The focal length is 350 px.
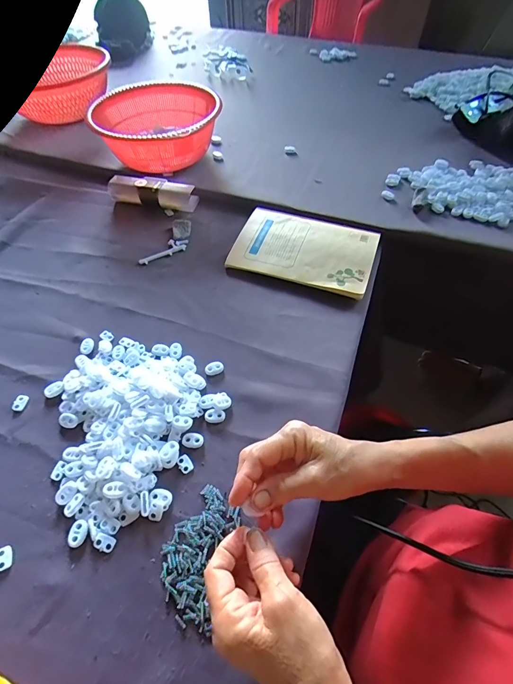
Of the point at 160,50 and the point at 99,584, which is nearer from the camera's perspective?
the point at 99,584

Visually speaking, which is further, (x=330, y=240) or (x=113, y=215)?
(x=113, y=215)

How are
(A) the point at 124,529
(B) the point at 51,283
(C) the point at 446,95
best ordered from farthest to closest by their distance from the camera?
(C) the point at 446,95 > (B) the point at 51,283 > (A) the point at 124,529

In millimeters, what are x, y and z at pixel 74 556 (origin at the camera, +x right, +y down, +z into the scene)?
(-165, 195, 317)

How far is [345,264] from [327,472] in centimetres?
32.9

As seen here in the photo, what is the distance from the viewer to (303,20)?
6.741ft

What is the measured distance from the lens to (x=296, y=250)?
20.81 inches

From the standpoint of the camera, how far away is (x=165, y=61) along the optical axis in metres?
1.11

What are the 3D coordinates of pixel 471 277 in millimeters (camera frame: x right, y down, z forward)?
(346, -104, 564)

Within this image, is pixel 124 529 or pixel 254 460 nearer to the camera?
pixel 254 460

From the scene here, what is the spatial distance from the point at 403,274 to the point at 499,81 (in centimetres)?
55.0

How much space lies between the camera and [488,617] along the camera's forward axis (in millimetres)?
252

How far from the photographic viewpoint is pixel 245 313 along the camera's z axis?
18.97 inches

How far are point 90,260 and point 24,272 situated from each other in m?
0.10

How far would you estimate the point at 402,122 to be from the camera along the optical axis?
84.6cm

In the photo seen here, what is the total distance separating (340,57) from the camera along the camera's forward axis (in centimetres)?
105.0

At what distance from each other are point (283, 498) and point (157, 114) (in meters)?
0.80

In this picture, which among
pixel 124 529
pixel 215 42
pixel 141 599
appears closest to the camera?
pixel 141 599

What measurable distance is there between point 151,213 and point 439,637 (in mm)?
655

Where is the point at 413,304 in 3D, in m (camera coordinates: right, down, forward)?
(0.298, -0.070, 0.663)

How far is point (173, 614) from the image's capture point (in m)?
0.29

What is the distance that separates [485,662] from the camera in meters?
0.23

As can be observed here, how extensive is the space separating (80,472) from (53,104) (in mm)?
865
